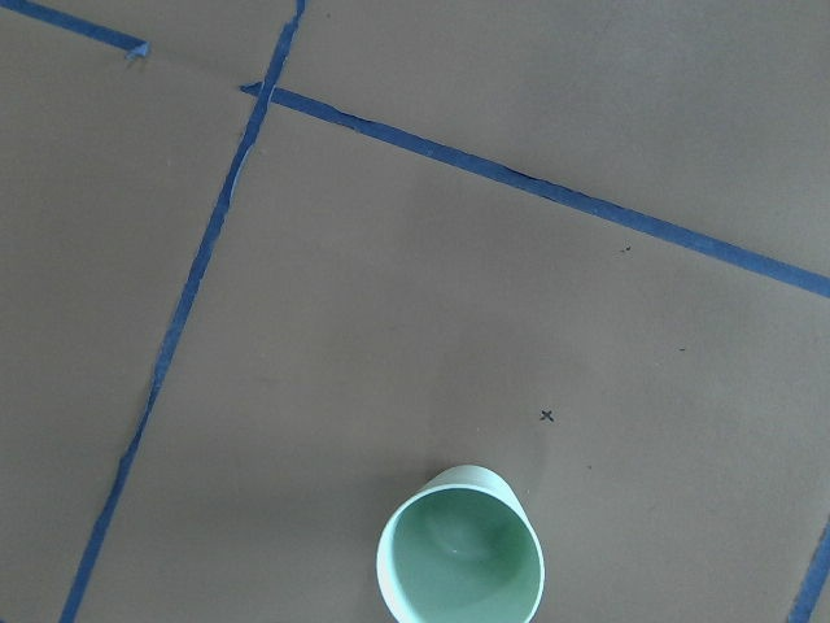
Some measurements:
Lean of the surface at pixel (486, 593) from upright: 6 degrees
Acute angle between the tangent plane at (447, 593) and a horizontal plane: 84 degrees
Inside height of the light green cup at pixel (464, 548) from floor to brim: 78 mm
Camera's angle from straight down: 9 degrees
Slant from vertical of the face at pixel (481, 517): 89 degrees
